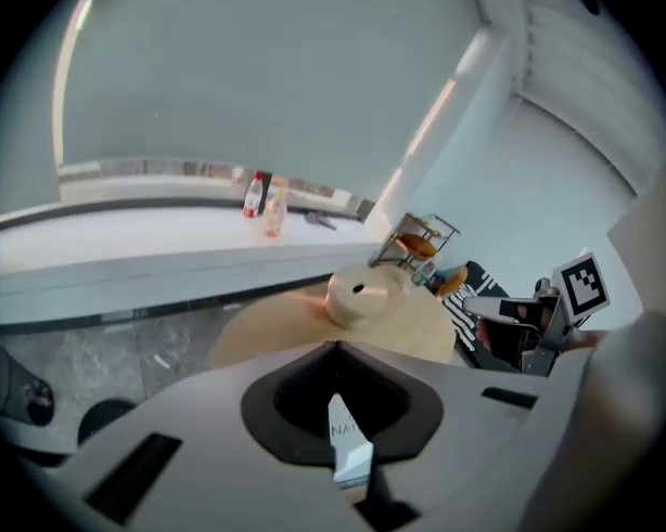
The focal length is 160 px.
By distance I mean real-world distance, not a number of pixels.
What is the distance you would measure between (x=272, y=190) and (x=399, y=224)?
1066mm

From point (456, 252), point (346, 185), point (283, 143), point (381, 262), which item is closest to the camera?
point (283, 143)

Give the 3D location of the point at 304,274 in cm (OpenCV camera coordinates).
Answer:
(-18.1, 5.5, 102.4)

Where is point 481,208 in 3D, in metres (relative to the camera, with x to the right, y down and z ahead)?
(1.873, -0.724, 1.576)

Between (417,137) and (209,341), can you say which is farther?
(417,137)

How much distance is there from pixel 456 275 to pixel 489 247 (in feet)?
2.499

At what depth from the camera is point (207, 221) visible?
0.612 meters

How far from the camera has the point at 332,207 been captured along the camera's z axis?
1280mm

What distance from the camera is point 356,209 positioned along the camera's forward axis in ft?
4.992

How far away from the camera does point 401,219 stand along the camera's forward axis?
133.2 centimetres

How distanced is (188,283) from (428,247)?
189.0 centimetres

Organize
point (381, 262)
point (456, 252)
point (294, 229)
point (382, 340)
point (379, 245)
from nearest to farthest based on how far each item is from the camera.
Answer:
1. point (382, 340)
2. point (294, 229)
3. point (379, 245)
4. point (381, 262)
5. point (456, 252)

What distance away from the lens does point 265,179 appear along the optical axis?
68.3cm

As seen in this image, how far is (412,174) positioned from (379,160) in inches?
13.53

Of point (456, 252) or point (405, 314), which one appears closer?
point (405, 314)

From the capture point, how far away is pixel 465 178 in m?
1.591

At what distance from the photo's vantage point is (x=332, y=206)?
1.299 m

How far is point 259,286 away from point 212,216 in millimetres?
428

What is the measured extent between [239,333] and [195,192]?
0.741 metres

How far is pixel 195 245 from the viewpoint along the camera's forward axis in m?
0.504

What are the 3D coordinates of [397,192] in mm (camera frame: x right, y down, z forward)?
(541, -621, 1250)

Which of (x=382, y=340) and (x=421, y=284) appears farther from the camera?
(x=421, y=284)

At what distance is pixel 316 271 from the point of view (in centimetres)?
108.2
